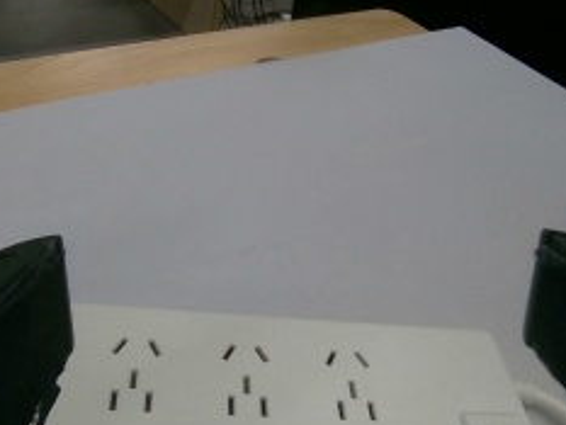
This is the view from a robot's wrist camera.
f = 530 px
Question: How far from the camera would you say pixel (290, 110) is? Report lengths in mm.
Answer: Roughly 410 mm.

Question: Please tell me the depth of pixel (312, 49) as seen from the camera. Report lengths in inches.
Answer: I'd say 21.2 in.

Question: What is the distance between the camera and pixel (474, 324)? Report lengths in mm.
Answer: It's 291 mm away.

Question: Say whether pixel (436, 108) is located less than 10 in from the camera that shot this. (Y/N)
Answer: N.

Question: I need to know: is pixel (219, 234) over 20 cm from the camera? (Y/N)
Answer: Y.

